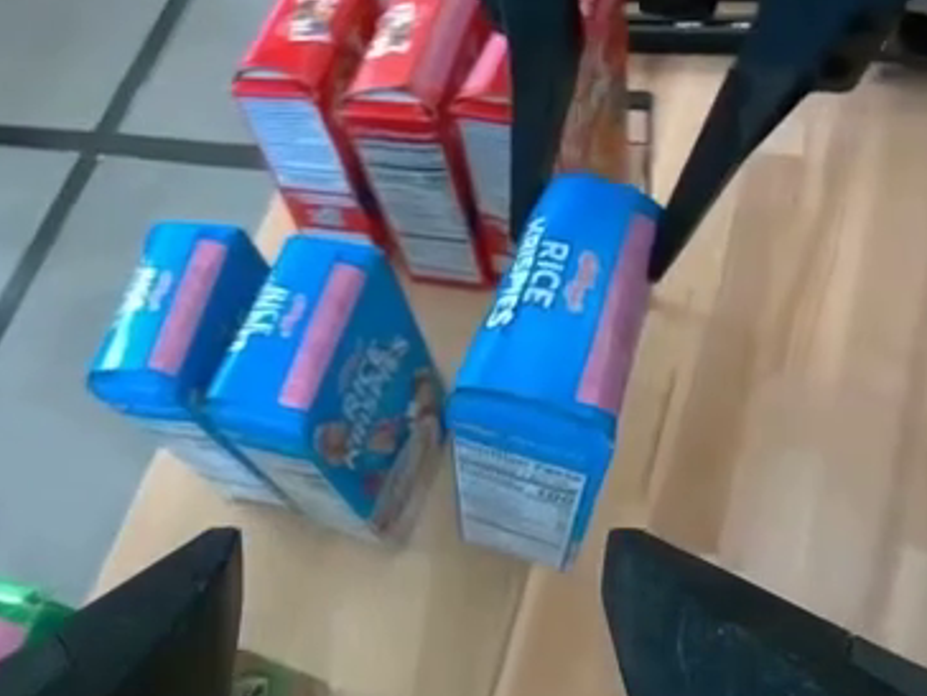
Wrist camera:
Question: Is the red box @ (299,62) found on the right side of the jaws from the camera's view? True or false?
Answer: False

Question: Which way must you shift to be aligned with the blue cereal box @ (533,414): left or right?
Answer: It's right for the blue cereal box @ (533,414).

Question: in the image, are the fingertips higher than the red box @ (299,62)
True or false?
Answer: False.

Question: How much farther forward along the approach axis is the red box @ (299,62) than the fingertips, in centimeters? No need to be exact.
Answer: Approximately 26 centimeters.

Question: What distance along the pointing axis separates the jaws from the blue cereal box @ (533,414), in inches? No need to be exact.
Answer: Approximately 3 inches.

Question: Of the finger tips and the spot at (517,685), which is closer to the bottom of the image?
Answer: The spot at (517,685) is closer to the bottom edge than the finger tips.

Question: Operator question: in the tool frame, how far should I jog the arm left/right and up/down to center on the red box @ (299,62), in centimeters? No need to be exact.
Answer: Shift 4 centimeters left and 8 centimeters up.

